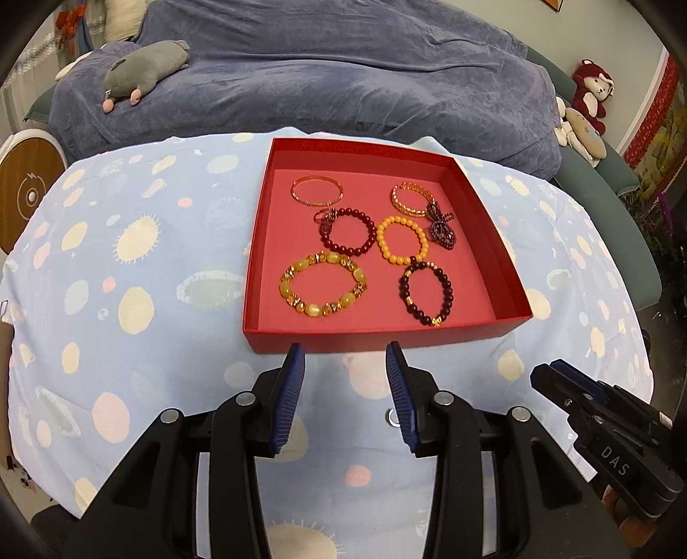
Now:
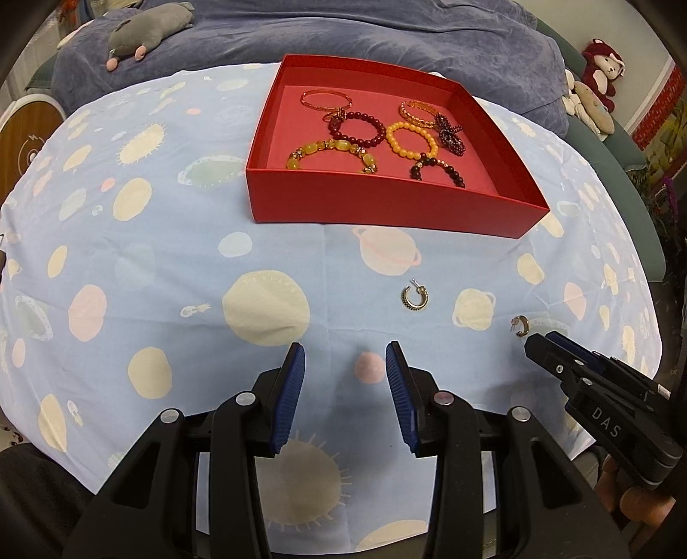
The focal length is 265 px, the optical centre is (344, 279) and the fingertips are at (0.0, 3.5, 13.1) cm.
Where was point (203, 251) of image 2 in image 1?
[211, 380]
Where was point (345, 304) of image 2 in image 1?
[335, 429]
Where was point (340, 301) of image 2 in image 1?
[331, 426]
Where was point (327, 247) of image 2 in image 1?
[321, 378]
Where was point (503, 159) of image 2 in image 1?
[493, 251]
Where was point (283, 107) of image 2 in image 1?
[274, 204]
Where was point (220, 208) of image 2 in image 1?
[221, 335]
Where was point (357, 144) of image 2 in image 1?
[347, 254]
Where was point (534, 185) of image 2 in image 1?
[521, 288]
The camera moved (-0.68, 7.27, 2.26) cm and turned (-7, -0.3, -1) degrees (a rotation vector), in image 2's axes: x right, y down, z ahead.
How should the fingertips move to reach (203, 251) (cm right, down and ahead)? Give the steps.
Match in image 1: (211, 380)
Lens distortion: too large to triangulate
Estimated depth ≈ 16.2 cm
Right of the camera ≈ -9.6 cm
Down from the camera ≈ -1.9 cm
From the fingertips = (right, down, depth) − fingertips = (-9.6, -1.9, 16.2) − (0.0, 3.5, 13.1) = (-9.6, -5.4, 3.1) cm
Is that point where the fingertips would close? no
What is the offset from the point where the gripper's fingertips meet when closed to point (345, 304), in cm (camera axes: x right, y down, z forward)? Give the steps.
Match in image 1: (335, 429)
Lens distortion: too large to triangulate
Estimated depth ≈ 16.4 cm
Right of the camera = (x − centre x) × depth / focal length = (345 − 344) × 16.4 / 265 = 0.1 cm
Down from the camera = (y − centre y) × depth / focal length = (304 − 279) × 16.4 / 265 = 1.5 cm
From the fingertips = (right, down, depth) − fingertips = (0.1, 1.5, 16.4) − (0.0, 3.5, 13.1) = (0.1, -2.0, 3.3) cm
Is that point where the fingertips would close? no
